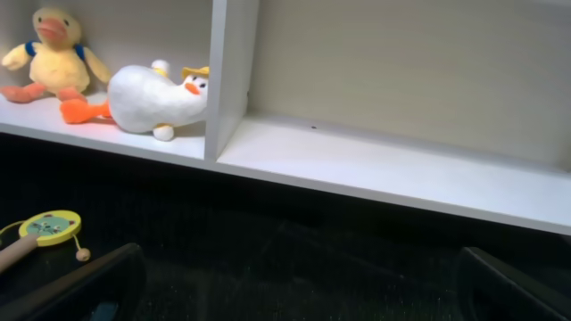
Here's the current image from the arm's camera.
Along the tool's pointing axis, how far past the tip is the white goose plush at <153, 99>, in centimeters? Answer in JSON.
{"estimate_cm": 23.1}
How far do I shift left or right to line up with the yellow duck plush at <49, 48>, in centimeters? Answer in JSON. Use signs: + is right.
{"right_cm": -30.9}
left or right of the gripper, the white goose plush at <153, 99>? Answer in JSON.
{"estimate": "left"}
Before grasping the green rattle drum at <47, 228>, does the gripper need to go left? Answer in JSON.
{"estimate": true}
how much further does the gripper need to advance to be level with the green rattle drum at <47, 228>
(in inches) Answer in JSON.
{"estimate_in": 5.8}
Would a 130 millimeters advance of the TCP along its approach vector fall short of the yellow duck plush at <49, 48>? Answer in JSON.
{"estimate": true}
